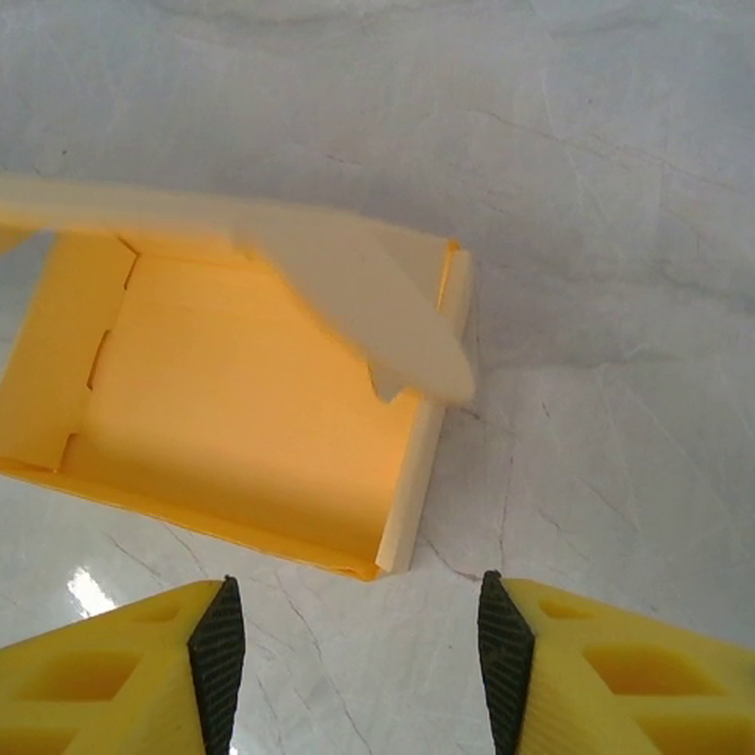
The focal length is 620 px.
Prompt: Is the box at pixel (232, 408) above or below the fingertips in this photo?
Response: above

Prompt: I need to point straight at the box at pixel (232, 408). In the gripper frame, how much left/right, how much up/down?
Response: 5 cm left, then 4 cm down

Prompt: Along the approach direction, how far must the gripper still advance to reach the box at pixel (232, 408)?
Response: 14 cm

